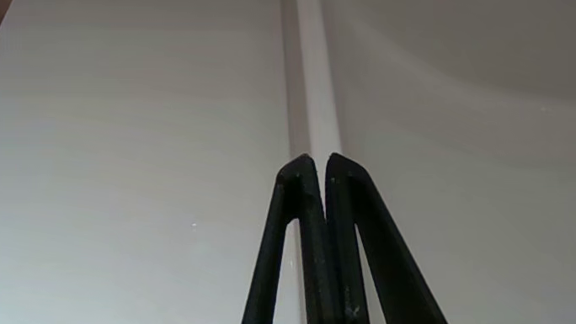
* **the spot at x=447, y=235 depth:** 0.392 metres
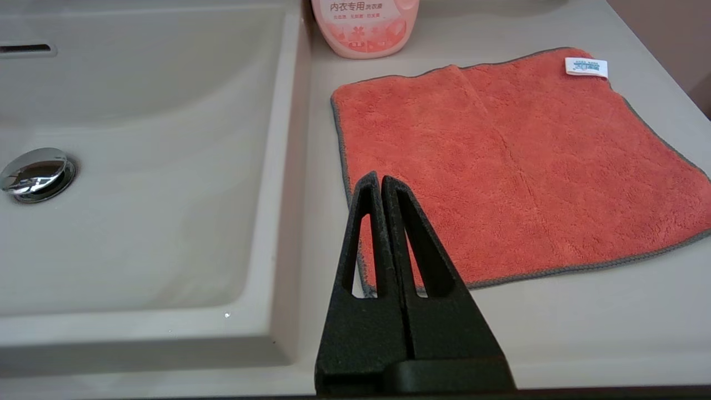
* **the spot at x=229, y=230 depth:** 0.300 metres
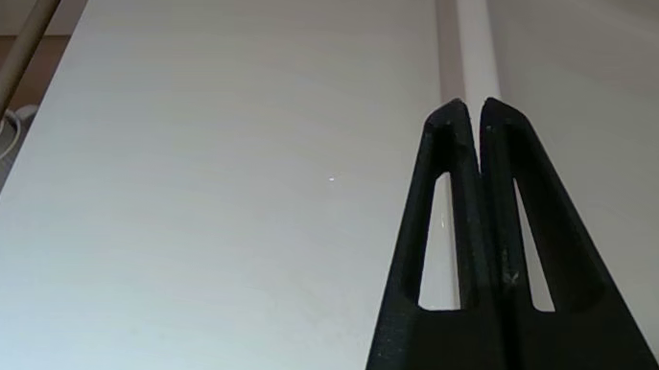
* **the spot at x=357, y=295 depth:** 0.280 metres
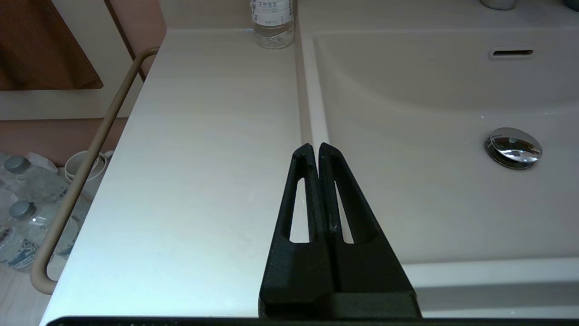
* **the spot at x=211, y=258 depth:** 0.263 metres
